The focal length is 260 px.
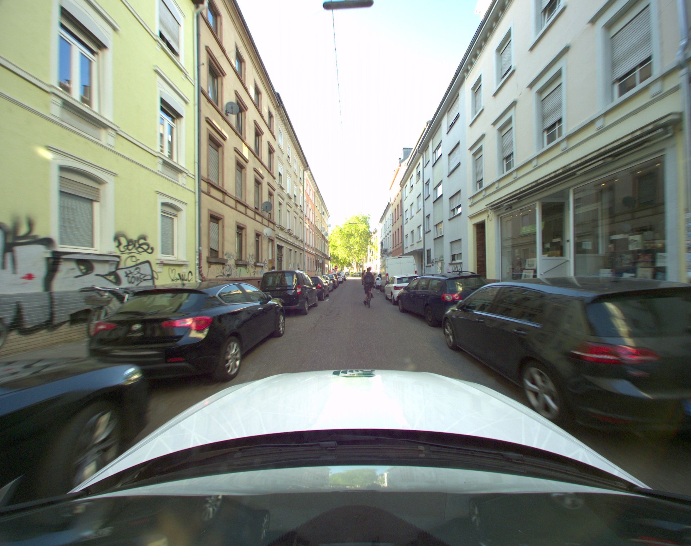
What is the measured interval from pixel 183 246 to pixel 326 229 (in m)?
48.3

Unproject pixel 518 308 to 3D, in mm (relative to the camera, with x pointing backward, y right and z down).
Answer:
(-3195, 2083, 449)

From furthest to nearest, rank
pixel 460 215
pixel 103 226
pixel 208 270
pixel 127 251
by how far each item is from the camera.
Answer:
pixel 460 215
pixel 208 270
pixel 127 251
pixel 103 226

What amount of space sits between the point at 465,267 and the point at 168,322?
13311 mm

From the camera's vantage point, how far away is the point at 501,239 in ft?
34.3

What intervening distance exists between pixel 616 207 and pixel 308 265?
28666 millimetres

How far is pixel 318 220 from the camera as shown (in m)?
44.5

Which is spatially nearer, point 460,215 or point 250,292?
point 250,292

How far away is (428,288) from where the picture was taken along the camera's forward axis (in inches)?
311

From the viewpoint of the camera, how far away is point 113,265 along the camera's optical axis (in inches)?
253

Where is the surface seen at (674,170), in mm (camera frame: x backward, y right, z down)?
(-4752, 5948, -1838)

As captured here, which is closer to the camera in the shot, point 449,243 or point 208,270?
point 208,270

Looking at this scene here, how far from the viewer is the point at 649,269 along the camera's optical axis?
568cm

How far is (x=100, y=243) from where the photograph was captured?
6289mm

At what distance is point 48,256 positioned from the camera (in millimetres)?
5062

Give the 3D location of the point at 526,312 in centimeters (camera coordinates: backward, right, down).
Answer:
(-310, 210, 48)

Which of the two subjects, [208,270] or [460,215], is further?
[460,215]

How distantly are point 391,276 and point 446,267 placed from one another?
14.9 feet

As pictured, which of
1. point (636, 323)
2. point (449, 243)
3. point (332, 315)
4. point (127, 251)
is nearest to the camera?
point (636, 323)

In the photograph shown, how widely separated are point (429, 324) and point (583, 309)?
5294mm

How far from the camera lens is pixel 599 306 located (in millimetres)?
2370

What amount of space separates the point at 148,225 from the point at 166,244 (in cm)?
127

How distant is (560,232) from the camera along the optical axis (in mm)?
22547
